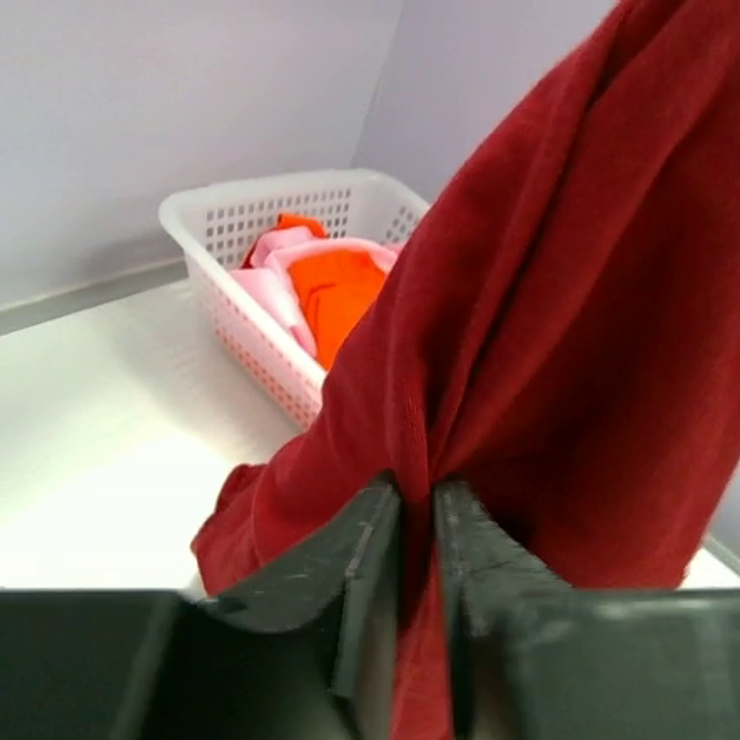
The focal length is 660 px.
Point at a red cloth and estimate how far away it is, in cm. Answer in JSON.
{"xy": [565, 346], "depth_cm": 12.9}
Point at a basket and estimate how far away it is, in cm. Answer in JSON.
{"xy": [216, 221], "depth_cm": 53.1}
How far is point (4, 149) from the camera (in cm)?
43.7
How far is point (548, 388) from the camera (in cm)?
13.3
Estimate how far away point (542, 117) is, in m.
0.117
